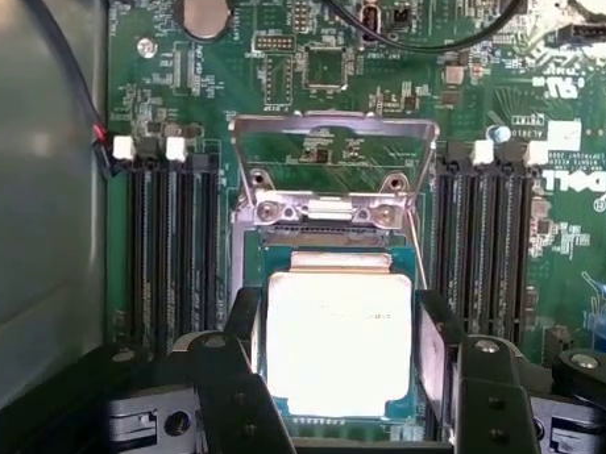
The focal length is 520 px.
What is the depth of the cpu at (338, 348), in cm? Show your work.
Real size ≈ 4.4 cm
Edge pixels: (338, 253), (338, 416)
Apparent size = 416 − 253 = 163 px
Distance = focal length × real size / apparent size = 520 × 4.4 / 163 = 14.0 cm
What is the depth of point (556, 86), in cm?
20.5
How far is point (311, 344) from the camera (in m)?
0.140
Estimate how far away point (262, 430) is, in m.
0.076
